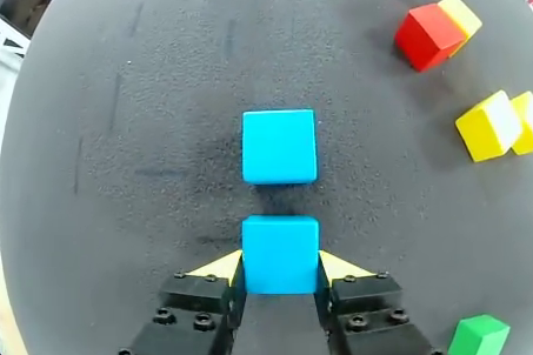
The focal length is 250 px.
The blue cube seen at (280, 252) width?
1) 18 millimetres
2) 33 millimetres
2)
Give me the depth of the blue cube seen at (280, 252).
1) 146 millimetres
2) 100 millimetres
2)
